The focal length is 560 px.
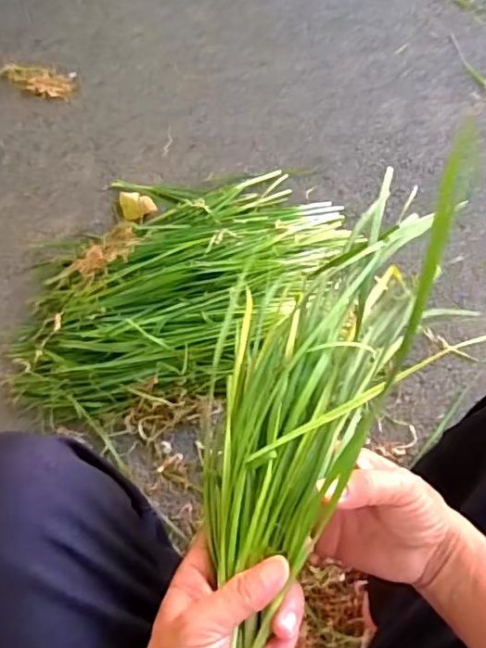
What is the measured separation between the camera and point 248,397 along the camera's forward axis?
370 mm

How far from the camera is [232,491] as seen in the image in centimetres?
34.3

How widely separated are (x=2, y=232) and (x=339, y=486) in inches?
33.21

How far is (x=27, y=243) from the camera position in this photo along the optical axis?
976 millimetres

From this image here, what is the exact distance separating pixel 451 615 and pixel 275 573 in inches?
4.84

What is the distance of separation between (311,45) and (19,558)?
1053 millimetres

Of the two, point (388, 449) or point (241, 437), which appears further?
point (388, 449)

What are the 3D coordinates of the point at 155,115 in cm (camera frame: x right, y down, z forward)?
(-15.4, -37.6, 105.3)

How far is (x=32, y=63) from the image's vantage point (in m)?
1.111

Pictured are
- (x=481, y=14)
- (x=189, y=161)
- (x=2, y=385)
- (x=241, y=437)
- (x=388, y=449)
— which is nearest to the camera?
(x=241, y=437)

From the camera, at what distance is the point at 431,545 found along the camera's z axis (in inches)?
13.37

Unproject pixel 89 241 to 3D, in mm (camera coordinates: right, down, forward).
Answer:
(-236, -128, 922)

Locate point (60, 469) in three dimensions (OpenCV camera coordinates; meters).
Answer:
(-0.123, 0.100, 0.401)

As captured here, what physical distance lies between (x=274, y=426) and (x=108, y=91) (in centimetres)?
91.6

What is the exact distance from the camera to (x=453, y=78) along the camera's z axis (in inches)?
41.43

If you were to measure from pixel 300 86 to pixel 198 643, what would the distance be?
99.2 centimetres

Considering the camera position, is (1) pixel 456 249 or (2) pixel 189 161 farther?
(2) pixel 189 161

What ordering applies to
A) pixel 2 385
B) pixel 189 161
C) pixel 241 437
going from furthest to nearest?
pixel 189 161 → pixel 2 385 → pixel 241 437

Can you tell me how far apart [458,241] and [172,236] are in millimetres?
469

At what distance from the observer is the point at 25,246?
97.4cm

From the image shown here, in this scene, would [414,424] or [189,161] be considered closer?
[414,424]

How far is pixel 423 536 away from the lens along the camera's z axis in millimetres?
334

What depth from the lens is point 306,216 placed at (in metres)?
0.931
